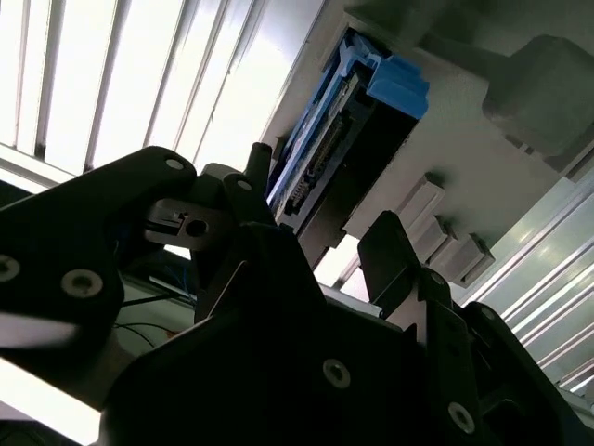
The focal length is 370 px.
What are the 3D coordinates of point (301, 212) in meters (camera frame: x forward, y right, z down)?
(0.128, 0.002, -0.003)

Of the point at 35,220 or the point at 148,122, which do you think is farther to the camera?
the point at 148,122

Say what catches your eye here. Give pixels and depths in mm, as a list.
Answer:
- disk (327, 153): 116 mm

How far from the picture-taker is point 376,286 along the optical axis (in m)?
0.14

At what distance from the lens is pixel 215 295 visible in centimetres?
9.9

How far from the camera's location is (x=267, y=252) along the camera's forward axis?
0.08 m

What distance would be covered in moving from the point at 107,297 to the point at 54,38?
0.27 m

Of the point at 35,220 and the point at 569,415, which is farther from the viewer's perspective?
the point at 569,415

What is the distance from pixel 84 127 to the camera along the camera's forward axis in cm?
28.2

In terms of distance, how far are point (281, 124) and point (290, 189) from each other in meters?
0.14

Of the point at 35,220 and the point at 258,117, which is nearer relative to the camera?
the point at 35,220

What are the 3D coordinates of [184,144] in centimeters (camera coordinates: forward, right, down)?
(28.4, -8.7, -5.9)

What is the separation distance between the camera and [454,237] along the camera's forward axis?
0.911 feet

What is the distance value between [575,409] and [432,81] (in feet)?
1.32

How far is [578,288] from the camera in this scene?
326 mm

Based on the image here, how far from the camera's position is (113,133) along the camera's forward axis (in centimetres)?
28.3

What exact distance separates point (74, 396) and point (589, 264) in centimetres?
38.4

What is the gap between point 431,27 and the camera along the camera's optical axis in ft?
0.74
